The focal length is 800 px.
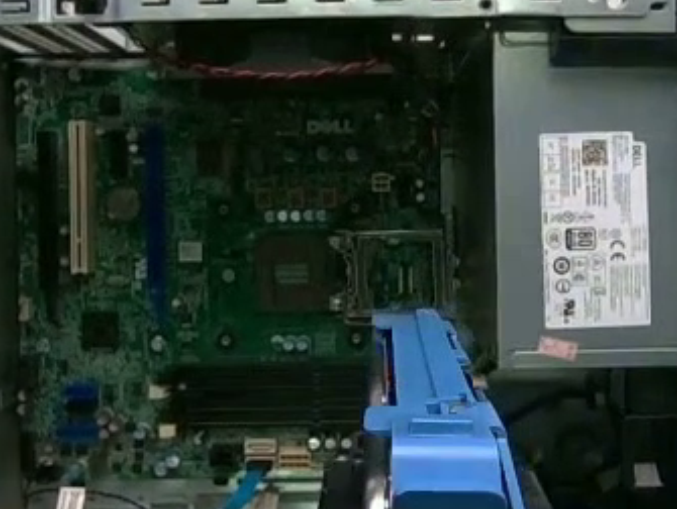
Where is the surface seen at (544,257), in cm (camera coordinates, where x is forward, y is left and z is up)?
(31.5, -8.2, -0.1)

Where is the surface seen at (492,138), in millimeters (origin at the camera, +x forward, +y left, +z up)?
(318, -62, 47)

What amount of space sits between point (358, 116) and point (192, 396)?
18.6 centimetres

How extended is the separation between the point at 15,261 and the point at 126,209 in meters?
0.07

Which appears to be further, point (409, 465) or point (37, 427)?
point (37, 427)

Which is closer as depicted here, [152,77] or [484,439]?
[484,439]

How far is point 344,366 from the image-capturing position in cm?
46.3

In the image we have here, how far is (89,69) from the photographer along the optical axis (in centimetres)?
45.8

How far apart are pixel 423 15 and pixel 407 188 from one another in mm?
169

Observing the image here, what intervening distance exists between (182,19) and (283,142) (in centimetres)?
16.4

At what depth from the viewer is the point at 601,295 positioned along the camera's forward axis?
315mm

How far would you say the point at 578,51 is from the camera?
30.2 cm

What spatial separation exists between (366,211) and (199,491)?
192mm

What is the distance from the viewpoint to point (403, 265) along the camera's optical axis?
459 millimetres

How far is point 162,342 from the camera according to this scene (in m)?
0.47

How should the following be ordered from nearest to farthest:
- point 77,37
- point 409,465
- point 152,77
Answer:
point 409,465, point 77,37, point 152,77

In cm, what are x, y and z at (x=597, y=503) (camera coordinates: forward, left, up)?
(46.0, -14.8, -14.2)

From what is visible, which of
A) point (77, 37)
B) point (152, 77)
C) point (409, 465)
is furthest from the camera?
point (152, 77)

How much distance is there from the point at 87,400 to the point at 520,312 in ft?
0.88

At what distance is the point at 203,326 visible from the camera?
46.8 cm

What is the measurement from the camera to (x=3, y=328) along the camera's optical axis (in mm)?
458

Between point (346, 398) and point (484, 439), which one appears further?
point (346, 398)

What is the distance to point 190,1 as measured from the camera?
11.71 inches
